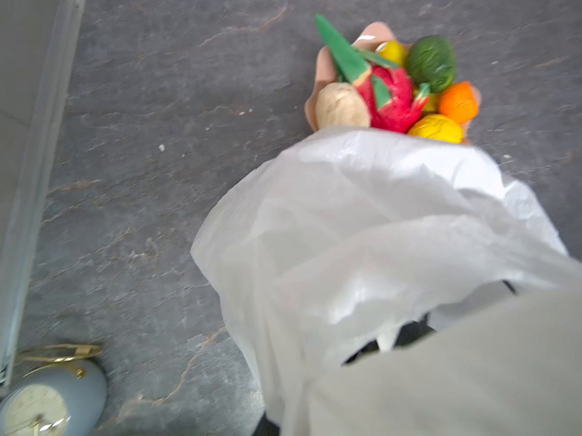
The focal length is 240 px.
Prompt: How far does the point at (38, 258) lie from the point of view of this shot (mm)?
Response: 354 millimeters

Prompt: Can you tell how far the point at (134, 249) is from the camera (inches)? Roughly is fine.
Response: 14 inches

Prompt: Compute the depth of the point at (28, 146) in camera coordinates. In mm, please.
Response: 423 millimeters

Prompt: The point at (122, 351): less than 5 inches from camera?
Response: no

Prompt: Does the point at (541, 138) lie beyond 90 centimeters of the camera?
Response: no

